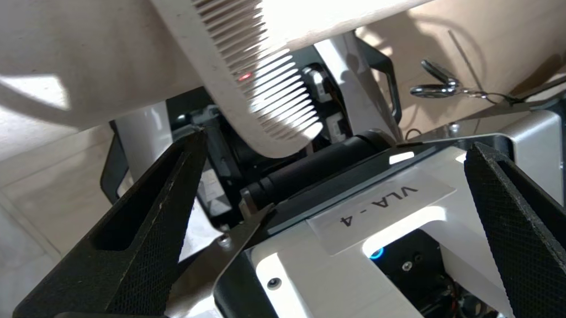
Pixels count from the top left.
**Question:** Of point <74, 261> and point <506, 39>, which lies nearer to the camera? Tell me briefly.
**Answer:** Point <74, 261> is in front.

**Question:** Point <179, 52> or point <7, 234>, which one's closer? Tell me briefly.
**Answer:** Should be point <179, 52>.

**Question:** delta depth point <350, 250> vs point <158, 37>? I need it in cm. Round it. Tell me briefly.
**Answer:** Looks like 13 cm.

